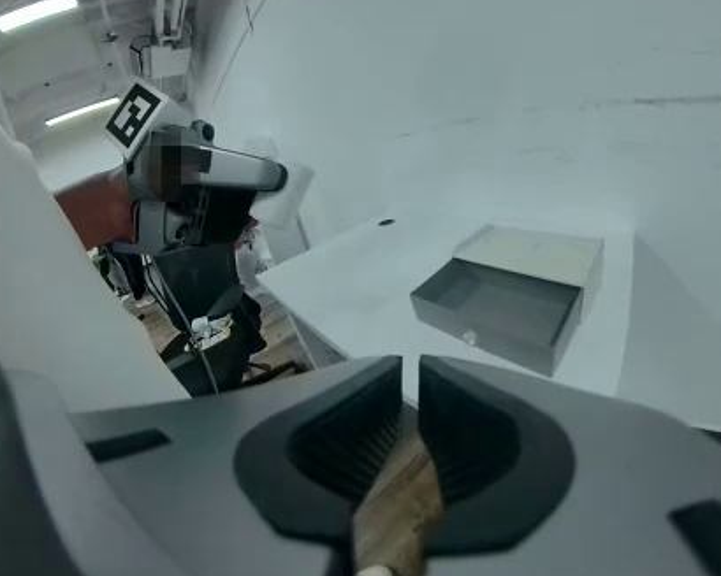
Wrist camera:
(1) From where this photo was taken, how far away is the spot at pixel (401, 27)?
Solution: 20.9 inches
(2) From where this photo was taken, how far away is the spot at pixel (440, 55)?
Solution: 19.9 inches
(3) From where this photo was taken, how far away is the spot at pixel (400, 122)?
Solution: 28.8 inches
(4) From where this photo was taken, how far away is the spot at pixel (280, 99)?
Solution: 48.5 inches
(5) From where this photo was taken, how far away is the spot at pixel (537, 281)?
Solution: 12.9 inches
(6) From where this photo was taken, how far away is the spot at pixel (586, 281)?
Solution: 10.4 inches
